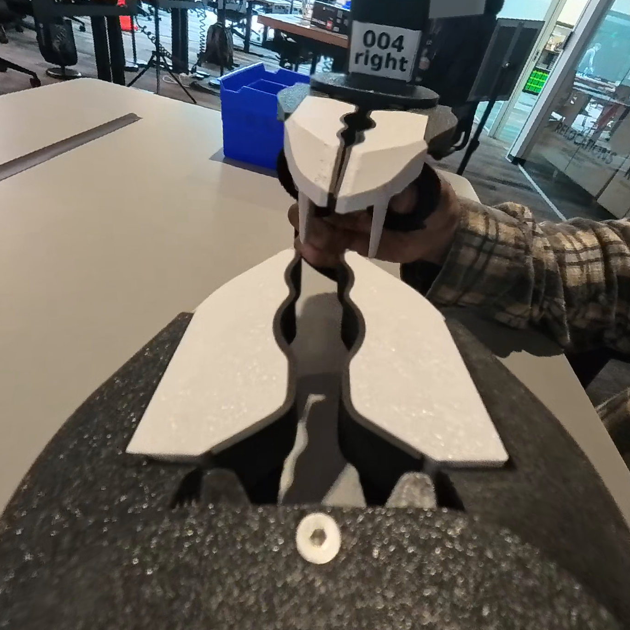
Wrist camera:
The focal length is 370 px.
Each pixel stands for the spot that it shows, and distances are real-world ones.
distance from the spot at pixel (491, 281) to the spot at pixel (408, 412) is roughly 26.4 cm
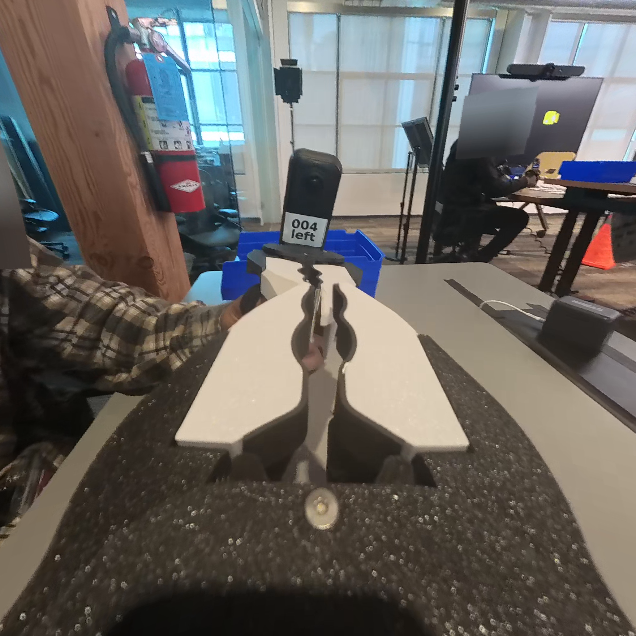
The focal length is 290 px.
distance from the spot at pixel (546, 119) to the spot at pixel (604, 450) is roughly 497.9 cm
